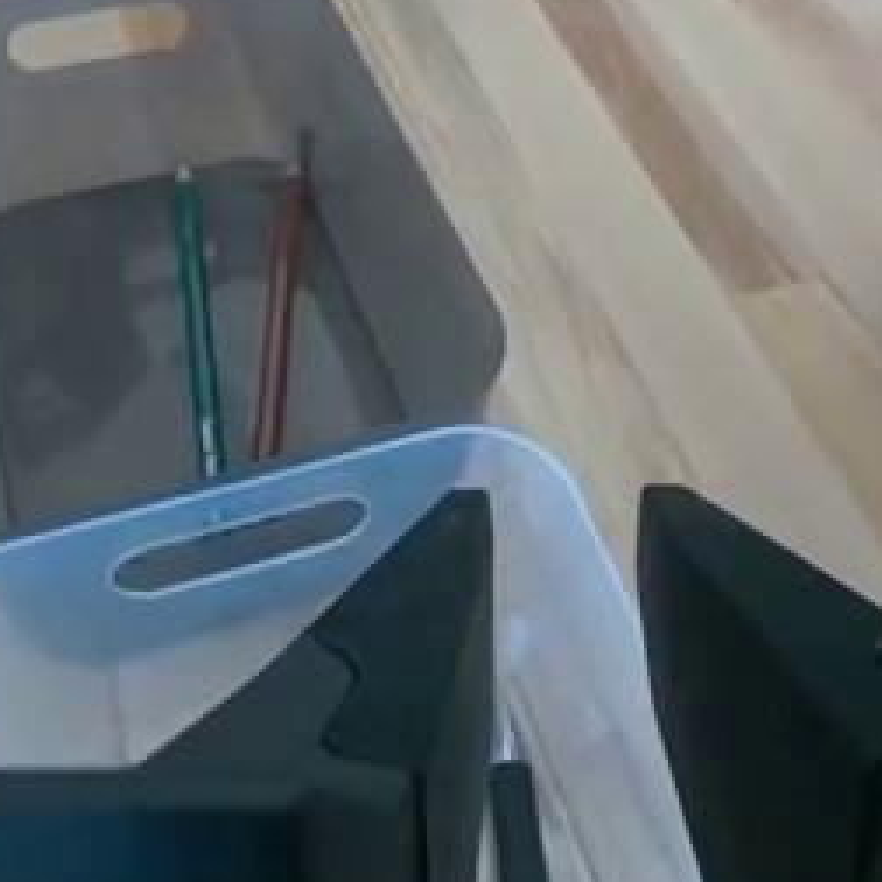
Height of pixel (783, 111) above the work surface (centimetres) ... 0.0
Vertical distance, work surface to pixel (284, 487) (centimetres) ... 7.7
